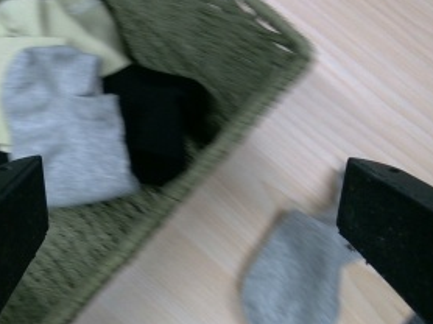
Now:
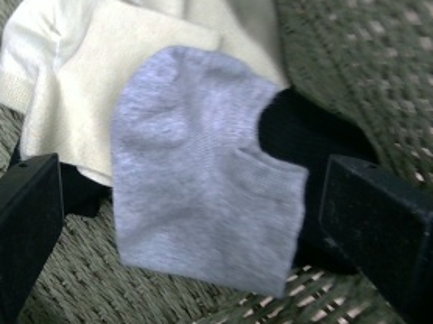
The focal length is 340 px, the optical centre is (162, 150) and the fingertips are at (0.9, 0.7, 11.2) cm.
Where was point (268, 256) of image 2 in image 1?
[112, 160]
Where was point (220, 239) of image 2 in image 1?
[86, 162]
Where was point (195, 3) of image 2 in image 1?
[52, 27]
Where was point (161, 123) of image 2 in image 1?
[28, 94]
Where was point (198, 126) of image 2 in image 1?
[55, 92]
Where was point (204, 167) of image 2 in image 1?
[65, 117]
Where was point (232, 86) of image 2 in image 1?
[71, 63]
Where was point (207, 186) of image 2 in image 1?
[68, 128]
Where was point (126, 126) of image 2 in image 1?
[6, 100]
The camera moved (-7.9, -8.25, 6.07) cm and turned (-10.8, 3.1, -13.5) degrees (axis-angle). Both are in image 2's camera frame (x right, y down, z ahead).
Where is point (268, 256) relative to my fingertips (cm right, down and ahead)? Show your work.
Match in image 1: (112, 160)
Lens distortion: small
With the camera's turn undone = (112, 160) rotated by (10.8, -3.1, 13.5) degrees = (99, 81)
Shift in y = 81 − 256 = -175 px
Pixels from centre = 81 − 150 = -69 px
Depth = (focal length × move down − pixels from centre × move ahead) / shift = (340 × (-8.25) − (-69) × 6.07) / (-175) = (-2805 − (-418.83)) / (-175) = -2386.17 / (-175) = 13.6 cm
Right of the camera = (x − centre x) × depth / focal length = (268 − 162) × 13.6 / 340 = 4.2 cm
Down from the camera = (y − centre y) × depth / focal length = (256 − 150) × 13.6 / 340 = 4.2 cm
From the fingertips = (right, down, depth) − fingertips = (4.2, 4.2, 13.6) − (0.9, 0.7, 11.2) = (3.3, 3.5, 2.4) cm
If I closed now, would that point be between the fingertips? no
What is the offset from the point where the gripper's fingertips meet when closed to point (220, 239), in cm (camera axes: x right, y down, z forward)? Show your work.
Match in image 1: (86, 162)
Lens distortion: small
With the camera's turn undone = (86, 162) rotated by (10.8, -3.1, 13.5) degrees = (72, 77)
Shift in y = 77 − 239 = -162 px
Pixels from centre = 77 − 150 = -73 px
Depth = (focal length × move down − pixels from centre × move ahead) / shift = (340 × (-8.25) − (-73) × 6.07) / (-162) = (-2805 − (-443.11)) / (-162) = -2361.89 / (-162) = 14.6 cm
Right of the camera = (x − centre x) × depth / focal length = (220 − 162) × 14.6 / 340 = 2.5 cm
Down from the camera = (y − centre y) × depth / focal length = (239 − 150) × 14.6 / 340 = 3.8 cm
From the fingertips = (right, down, depth) − fingertips = (2.5, 3.8, 14.6) − (0.9, 0.7, 11.2) = (1.6, 3.1, 3.4) cm
If I closed now, would that point be between the fingertips? no
